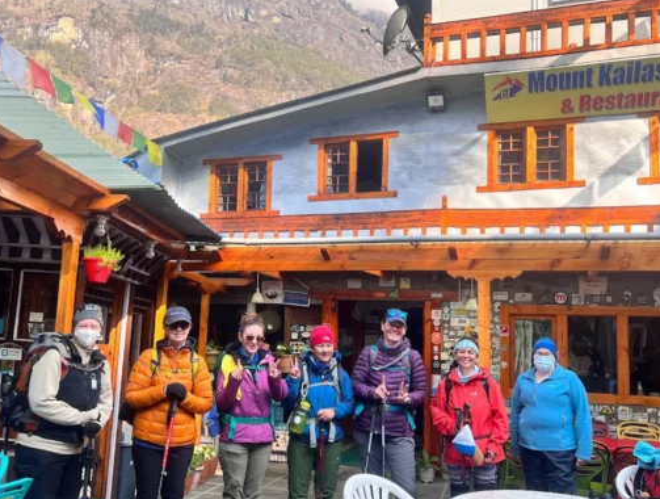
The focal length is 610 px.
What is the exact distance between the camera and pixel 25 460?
147 inches

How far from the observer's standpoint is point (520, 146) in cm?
968

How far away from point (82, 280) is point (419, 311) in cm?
666

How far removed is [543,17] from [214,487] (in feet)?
27.3

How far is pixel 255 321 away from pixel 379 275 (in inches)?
169

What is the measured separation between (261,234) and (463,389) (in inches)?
256

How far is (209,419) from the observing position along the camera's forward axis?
15.0ft

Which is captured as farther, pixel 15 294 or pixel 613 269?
pixel 613 269

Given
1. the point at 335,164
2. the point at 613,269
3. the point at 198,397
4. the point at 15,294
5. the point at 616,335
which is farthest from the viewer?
the point at 335,164

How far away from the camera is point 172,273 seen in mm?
8010

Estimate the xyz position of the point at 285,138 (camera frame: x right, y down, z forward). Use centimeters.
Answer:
(-79, -195, 1090)

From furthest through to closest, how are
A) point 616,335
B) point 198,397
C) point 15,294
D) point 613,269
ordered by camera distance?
point 616,335 → point 613,269 → point 15,294 → point 198,397

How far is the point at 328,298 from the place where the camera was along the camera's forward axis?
32.0 feet

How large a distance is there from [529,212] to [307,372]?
5.63 metres

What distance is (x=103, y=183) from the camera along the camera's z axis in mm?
5348

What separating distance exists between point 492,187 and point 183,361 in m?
6.47

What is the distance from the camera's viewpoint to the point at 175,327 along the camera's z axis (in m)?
4.36

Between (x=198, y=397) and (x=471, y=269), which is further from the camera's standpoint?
(x=471, y=269)

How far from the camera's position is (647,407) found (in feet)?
27.5

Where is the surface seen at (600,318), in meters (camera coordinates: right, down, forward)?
(3.90, 1.00, 8.82)

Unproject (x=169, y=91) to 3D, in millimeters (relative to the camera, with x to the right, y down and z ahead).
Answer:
(-15447, -15231, 59741)

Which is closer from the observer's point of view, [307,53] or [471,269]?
[471,269]

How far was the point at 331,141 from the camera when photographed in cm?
1061
